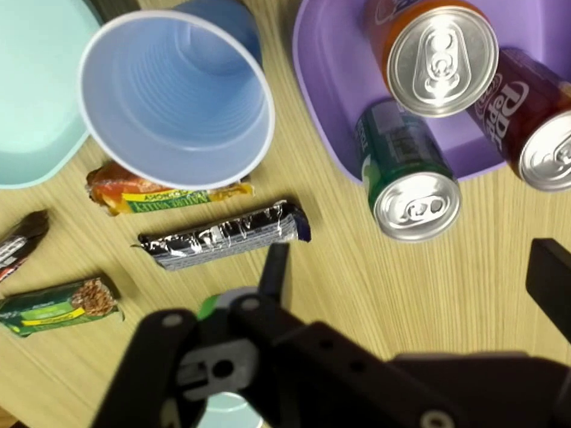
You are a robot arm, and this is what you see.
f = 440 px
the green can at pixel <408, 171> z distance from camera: 25 cm
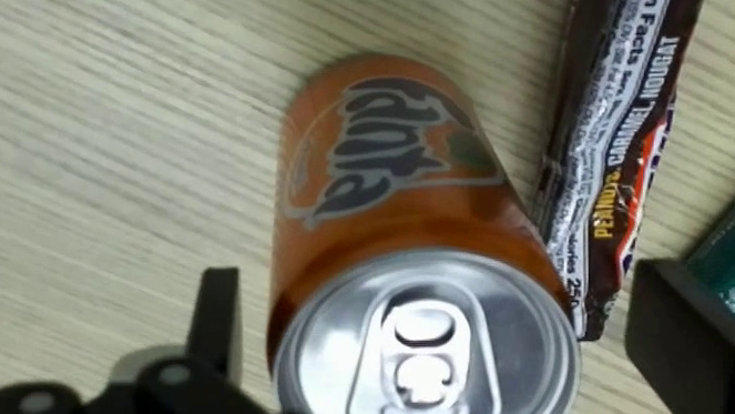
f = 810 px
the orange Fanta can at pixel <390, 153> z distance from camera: 17 cm
